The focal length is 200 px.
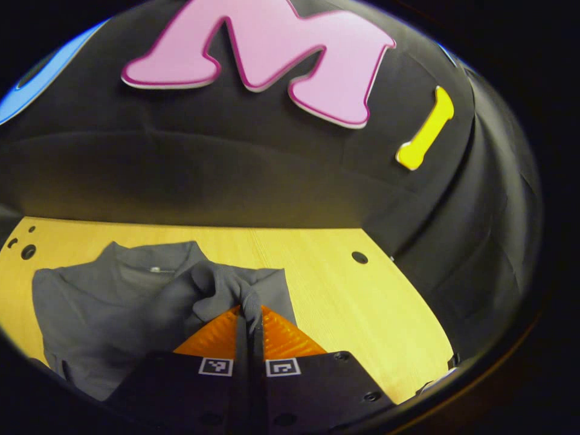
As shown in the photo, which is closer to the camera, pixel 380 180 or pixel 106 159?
pixel 106 159

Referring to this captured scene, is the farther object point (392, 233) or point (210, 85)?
point (392, 233)

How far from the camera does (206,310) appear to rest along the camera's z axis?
0.120m

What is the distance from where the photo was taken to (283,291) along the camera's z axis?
0.326 m

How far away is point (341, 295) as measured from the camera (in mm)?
364

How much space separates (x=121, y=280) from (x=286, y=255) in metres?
0.342

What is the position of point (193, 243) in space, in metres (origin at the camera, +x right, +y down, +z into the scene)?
(-0.187, 0.058, 0.342)

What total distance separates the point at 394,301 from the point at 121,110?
0.658m

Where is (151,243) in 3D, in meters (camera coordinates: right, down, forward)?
(-0.272, 0.058, 0.311)

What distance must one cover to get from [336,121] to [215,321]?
328mm

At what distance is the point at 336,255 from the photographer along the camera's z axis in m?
0.486

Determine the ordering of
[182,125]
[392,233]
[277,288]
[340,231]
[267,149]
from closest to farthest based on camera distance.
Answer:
1. [182,125]
2. [267,149]
3. [277,288]
4. [340,231]
5. [392,233]

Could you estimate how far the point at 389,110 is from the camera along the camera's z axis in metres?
0.282

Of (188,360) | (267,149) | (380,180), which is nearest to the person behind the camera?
(188,360)

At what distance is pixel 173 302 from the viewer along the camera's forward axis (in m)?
0.191

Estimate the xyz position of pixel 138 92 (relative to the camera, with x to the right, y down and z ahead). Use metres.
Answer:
(-0.170, -0.180, 0.129)

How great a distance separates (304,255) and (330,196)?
0.166 meters

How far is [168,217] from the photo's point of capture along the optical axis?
1.091 ft

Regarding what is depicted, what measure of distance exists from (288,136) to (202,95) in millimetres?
143

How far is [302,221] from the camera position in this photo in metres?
0.484

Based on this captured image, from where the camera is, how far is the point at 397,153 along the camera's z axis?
0.383 m

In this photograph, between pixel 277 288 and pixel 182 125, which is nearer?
pixel 182 125

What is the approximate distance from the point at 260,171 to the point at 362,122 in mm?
208
